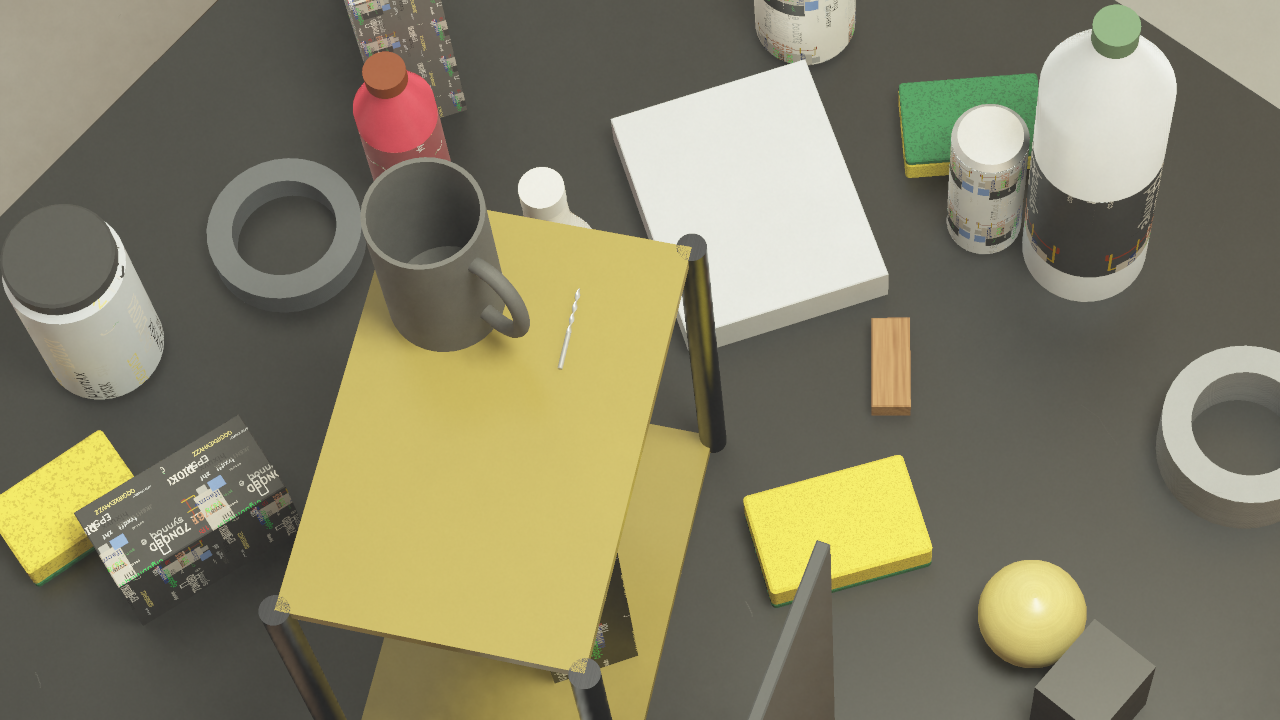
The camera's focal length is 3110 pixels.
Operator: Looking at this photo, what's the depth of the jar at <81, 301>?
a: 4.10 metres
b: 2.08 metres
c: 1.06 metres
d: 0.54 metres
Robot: b: 2.08 metres
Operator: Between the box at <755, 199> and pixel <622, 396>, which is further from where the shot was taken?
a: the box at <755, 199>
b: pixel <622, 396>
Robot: a: the box at <755, 199>
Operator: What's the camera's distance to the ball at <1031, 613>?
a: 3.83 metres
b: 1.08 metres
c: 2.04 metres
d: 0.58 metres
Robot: c: 2.04 metres
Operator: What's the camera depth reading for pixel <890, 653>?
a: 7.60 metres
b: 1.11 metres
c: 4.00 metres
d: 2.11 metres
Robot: d: 2.11 metres
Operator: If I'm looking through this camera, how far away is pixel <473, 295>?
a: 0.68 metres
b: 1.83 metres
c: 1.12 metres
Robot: b: 1.83 metres
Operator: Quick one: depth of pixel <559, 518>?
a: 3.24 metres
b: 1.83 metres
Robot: b: 1.83 metres
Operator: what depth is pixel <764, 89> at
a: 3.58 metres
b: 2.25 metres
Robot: b: 2.25 metres
